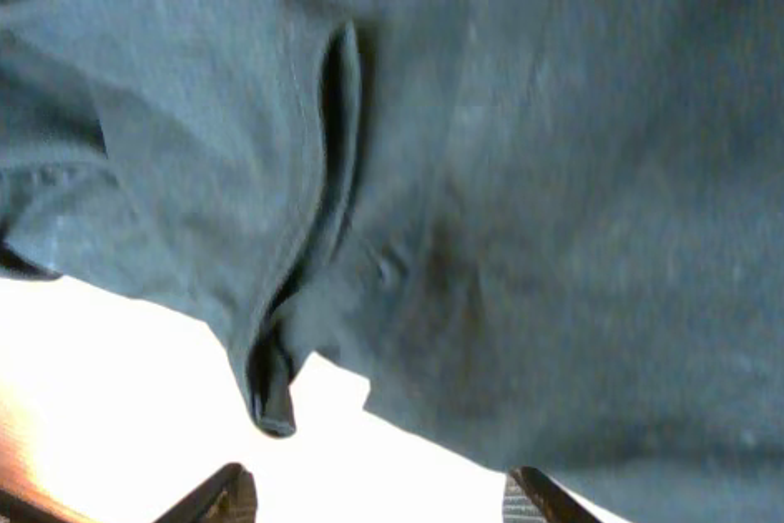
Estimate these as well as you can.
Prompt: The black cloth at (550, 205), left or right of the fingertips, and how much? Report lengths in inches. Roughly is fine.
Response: 2in right.

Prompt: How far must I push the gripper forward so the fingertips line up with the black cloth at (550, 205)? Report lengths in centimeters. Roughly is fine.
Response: 6cm.

